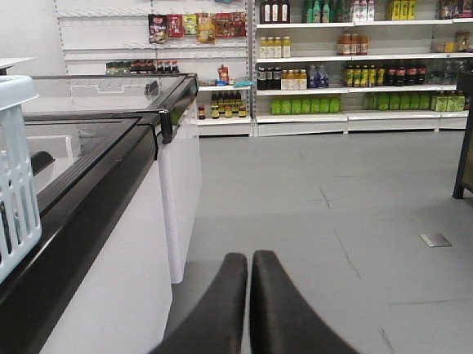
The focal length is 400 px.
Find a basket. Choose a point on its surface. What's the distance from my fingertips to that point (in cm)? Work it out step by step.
Where the fingertips would meet: pixel (252, 278), depth ≈ 12.0 cm
Basket: pixel (20, 228), depth ≈ 34.7 cm
Forward = object depth - fingertip depth = 34.7 - 12.0 = 22.7 cm
Right of the fingertips ≈ -19.6 cm
Down from the fingertips ≈ 1.3 cm
Straight-line distance = sqrt(forward^2 + right^2 + down^2) = sqrt(22.7^2 + (-19.6)^2 + 1.3^2) = 30.0 cm
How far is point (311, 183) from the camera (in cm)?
282.7
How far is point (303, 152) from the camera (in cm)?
349.7
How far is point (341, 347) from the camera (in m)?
0.073
